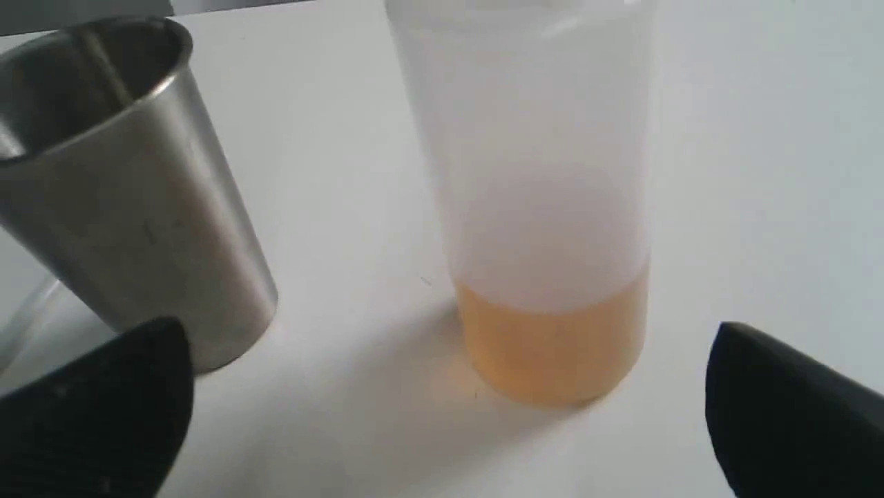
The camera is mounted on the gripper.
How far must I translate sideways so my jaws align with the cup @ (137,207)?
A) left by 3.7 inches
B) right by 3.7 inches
A
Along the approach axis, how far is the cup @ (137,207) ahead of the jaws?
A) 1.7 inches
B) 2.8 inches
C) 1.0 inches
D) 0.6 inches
B
